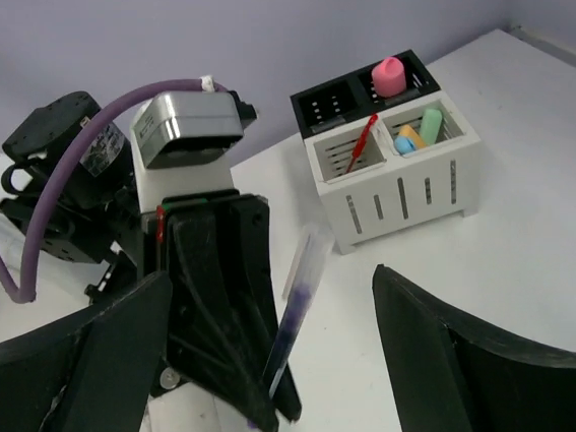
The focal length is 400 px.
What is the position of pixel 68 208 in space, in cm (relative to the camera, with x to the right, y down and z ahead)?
(-16.1, -0.5, 29.2)

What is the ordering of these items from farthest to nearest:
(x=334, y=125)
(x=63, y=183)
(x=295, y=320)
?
(x=334, y=125) > (x=63, y=183) > (x=295, y=320)

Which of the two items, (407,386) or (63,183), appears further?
(63,183)

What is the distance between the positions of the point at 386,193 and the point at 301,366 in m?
0.229

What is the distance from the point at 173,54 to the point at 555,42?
0.658 meters

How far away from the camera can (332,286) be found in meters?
0.531

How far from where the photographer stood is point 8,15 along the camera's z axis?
20.31 inches

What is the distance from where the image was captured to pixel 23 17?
0.522 metres

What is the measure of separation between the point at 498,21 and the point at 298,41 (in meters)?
0.406

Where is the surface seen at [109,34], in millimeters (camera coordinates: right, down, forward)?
(-254, -258, 569)

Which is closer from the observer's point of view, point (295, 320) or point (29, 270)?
point (295, 320)

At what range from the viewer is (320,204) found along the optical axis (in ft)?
2.054

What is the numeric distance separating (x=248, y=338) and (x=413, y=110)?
389mm

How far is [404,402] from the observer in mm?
111

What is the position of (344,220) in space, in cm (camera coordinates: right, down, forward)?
(7.1, 0.5, 50.2)

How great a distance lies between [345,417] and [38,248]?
0.354 metres

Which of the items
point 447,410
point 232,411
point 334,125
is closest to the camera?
point 447,410

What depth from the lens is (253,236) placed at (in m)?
0.232

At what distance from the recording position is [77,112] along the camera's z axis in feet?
0.783

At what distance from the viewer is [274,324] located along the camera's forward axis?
0.742 feet

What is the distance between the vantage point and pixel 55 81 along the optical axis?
1.914ft

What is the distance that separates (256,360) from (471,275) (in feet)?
1.165

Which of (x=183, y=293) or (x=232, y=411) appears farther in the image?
(x=232, y=411)
